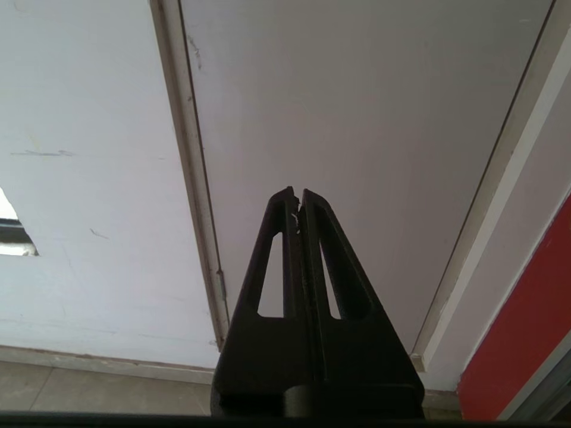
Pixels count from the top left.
Out of pixel column 194, row 276 and pixel column 21, row 345, closest to the camera is pixel column 194, row 276.
The depth gap between pixel column 554, row 77 and the farther pixel column 8, row 180 is 177 mm.
Pixel column 109, row 18 sits 552 mm from the camera.
